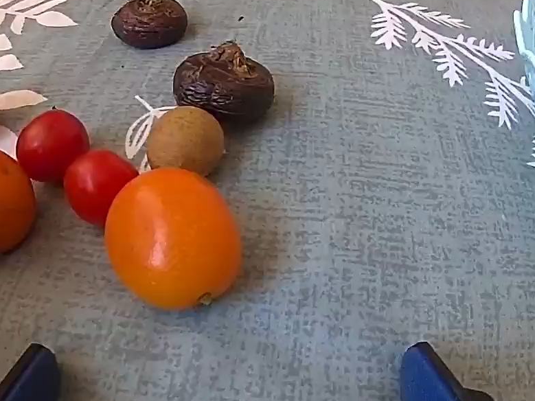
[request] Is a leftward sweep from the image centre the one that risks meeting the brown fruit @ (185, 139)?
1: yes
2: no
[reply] 1
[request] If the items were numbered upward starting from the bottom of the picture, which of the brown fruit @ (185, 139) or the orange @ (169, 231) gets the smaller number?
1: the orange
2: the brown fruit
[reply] 1
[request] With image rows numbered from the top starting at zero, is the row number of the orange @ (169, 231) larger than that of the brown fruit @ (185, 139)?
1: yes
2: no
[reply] 1
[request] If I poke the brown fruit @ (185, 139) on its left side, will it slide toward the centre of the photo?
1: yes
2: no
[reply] 1
